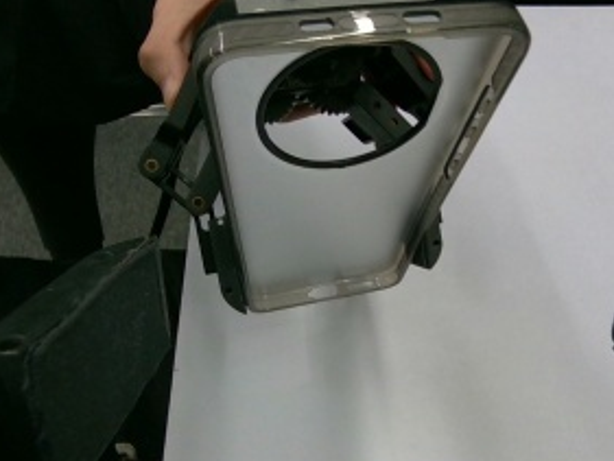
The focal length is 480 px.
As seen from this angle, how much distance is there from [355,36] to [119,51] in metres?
0.205

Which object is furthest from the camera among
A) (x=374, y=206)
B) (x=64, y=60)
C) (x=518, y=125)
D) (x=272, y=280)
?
(x=518, y=125)

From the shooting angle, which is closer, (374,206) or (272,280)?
(374,206)

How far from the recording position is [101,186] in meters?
1.218

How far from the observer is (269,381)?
256mm

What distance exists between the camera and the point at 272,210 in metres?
0.159

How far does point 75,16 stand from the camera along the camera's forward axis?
0.251 metres

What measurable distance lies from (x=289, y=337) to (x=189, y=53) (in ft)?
0.517

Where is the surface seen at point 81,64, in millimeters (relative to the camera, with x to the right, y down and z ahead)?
(-123, -91, 269)

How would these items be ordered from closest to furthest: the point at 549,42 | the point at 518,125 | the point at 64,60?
the point at 64,60, the point at 518,125, the point at 549,42

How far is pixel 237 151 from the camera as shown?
5.16 inches

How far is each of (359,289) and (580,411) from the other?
0.464ft

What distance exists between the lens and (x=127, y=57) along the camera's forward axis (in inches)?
10.47

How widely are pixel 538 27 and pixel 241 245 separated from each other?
48.4cm

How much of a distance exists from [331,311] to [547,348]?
127 millimetres

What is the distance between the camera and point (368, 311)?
282mm

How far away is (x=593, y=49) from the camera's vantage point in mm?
470

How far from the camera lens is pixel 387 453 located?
0.232 meters

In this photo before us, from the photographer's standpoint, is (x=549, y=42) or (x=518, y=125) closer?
(x=518, y=125)

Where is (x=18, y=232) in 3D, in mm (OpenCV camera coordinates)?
(-652, 4, 1133)

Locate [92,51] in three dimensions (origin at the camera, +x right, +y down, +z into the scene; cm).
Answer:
(-11.4, -9.6, 26.3)

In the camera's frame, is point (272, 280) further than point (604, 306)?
No

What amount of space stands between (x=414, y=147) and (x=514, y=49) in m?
0.045
